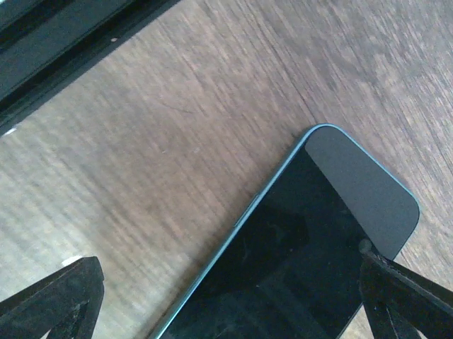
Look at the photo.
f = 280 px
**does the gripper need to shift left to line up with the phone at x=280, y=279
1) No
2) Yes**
1

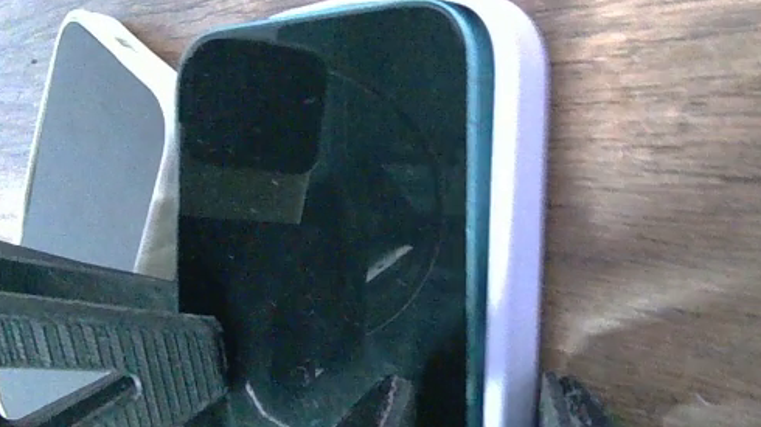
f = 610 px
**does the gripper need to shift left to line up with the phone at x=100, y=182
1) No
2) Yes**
2

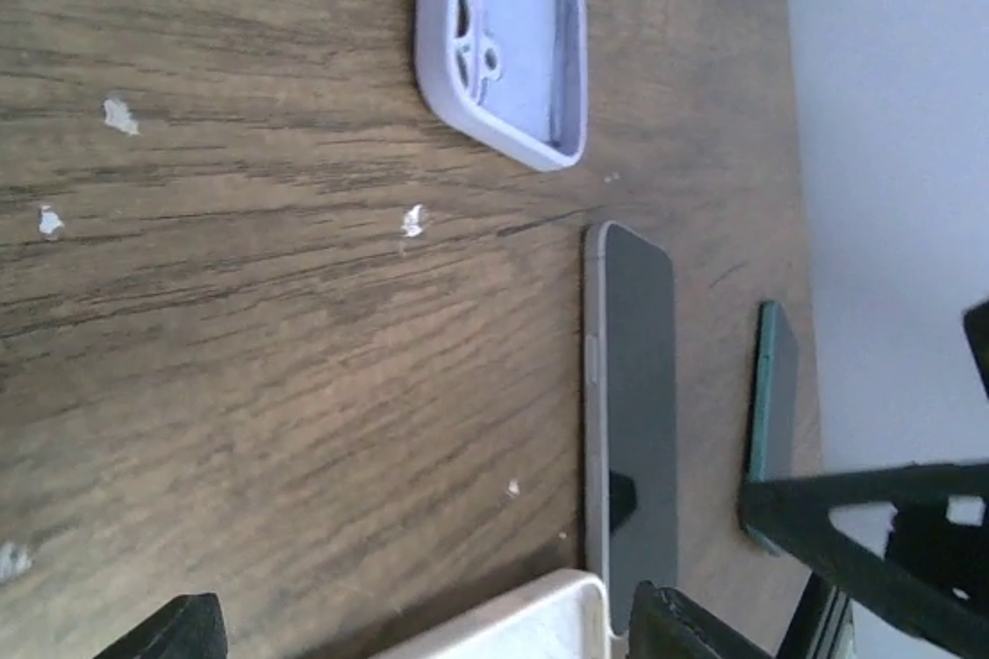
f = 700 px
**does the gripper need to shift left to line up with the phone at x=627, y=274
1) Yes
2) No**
2

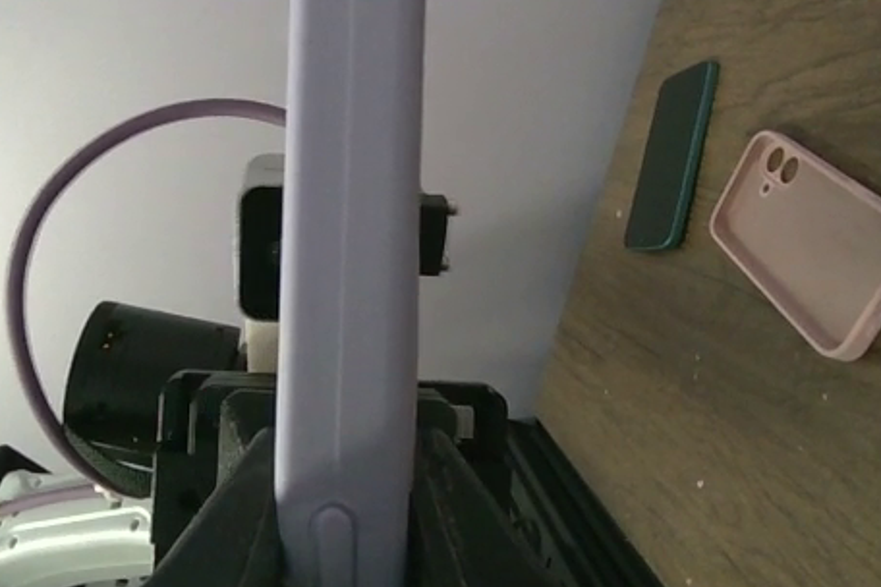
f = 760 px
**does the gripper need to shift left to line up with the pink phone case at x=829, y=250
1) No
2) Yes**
1

